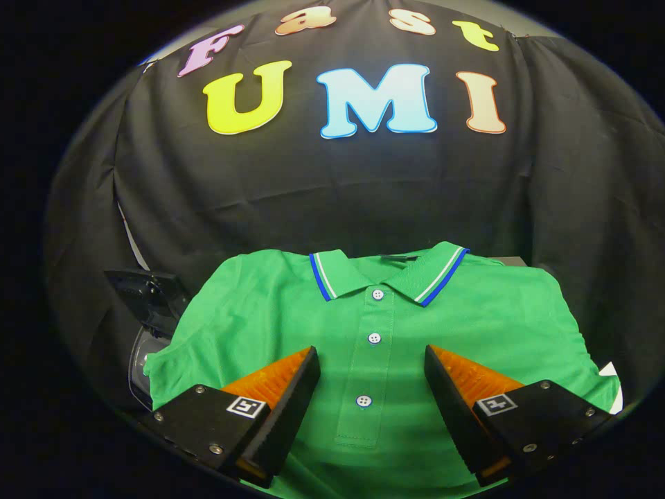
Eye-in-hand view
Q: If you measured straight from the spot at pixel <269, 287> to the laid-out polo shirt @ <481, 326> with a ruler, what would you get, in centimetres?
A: 19 cm
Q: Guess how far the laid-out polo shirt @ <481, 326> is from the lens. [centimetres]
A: 13 cm
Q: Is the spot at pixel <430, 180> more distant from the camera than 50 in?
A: no
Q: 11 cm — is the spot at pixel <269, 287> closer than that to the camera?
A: no
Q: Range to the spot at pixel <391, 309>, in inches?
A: 7 in
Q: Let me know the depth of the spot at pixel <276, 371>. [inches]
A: 4 in
